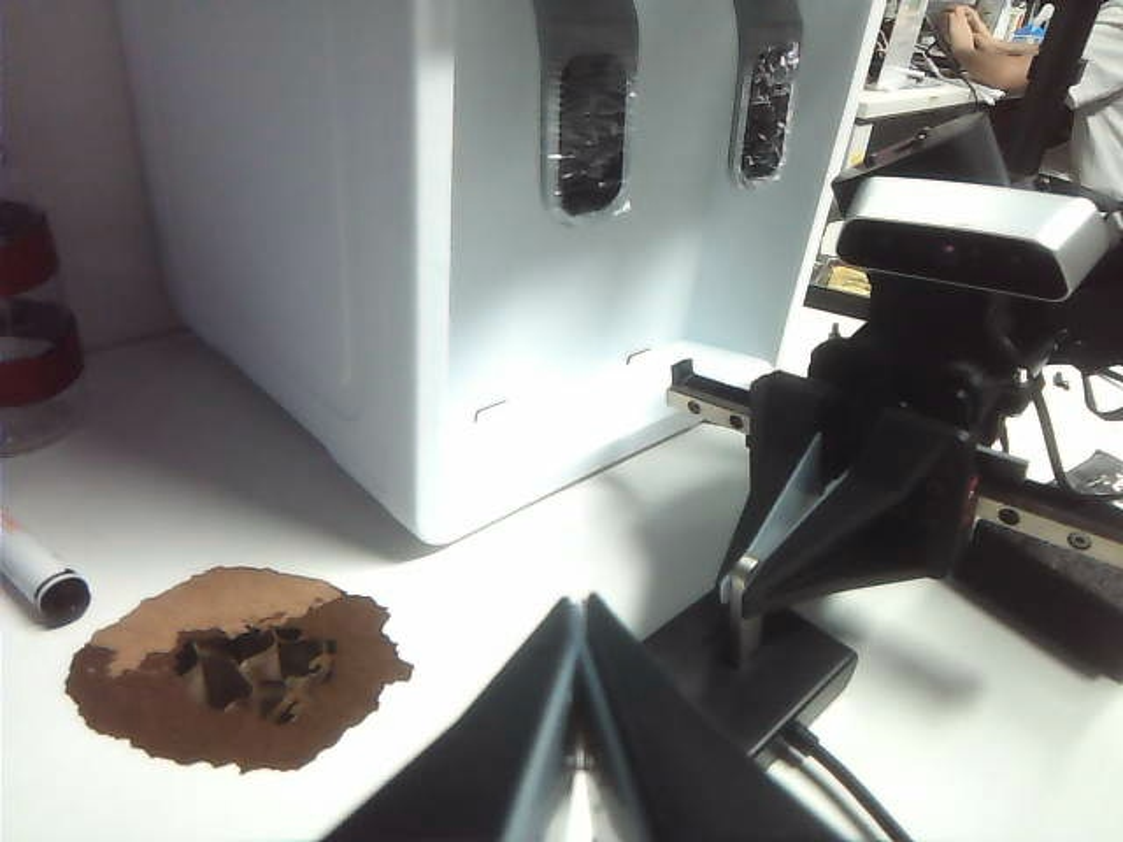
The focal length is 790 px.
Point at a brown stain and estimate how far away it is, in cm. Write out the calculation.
Position in the image: (143, 702)
Opposite edges: (67, 687), (410, 668)
Span in pixels = sqrt((410 - 67)^2 + (687 - 668)^2) = 344 px
Actual span ≈ 11.5 cm
Depth = focal length * actual span / span in pixels = 790 * 11.5 / 344 = 26.4 cm
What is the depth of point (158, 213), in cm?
40.8
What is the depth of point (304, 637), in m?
0.293
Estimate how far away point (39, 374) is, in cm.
36.7
